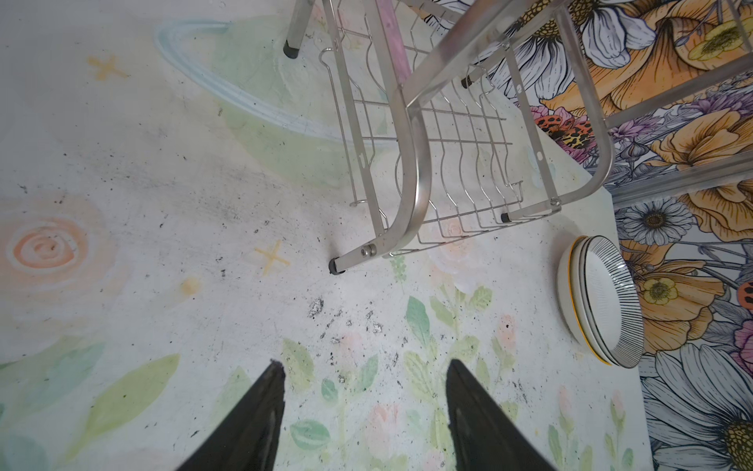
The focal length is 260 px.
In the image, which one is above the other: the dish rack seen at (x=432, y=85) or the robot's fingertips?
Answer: the dish rack seen at (x=432, y=85)
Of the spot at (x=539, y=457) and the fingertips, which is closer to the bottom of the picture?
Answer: the spot at (x=539, y=457)
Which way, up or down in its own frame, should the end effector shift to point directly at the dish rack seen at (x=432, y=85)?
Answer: up
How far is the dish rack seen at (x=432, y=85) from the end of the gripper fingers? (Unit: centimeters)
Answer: 12.6
